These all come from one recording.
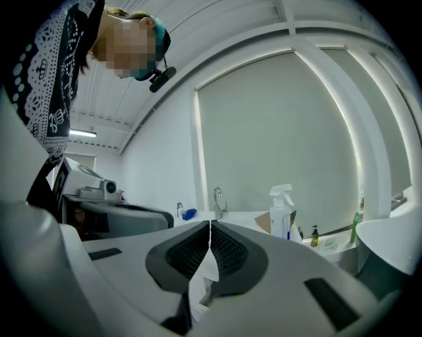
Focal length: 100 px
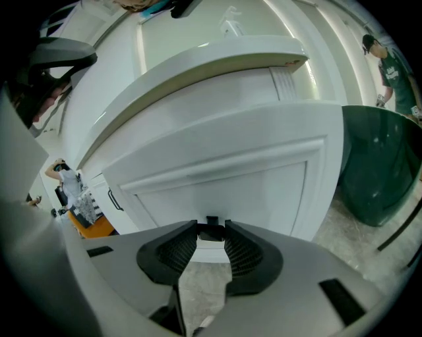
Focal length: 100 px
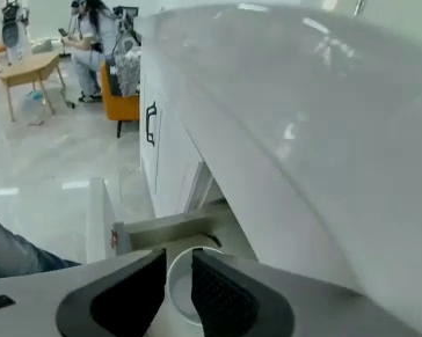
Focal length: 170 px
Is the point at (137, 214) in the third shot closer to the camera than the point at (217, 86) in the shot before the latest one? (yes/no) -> no
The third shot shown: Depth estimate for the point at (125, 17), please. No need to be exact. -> 105 centimetres
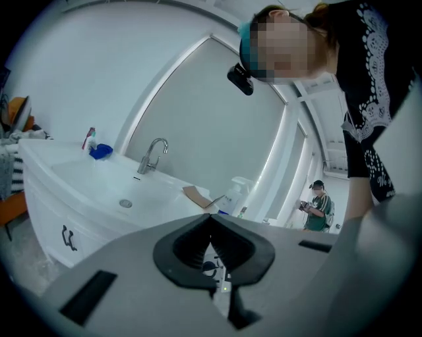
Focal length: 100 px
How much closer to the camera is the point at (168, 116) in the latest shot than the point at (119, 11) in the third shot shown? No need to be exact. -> 23 centimetres
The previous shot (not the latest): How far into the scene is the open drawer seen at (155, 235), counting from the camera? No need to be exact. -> 22 centimetres
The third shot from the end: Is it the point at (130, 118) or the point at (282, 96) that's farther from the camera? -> the point at (130, 118)
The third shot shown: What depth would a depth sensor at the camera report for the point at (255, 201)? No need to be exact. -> 13 centimetres
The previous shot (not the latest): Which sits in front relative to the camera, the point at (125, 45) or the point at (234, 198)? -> the point at (234, 198)
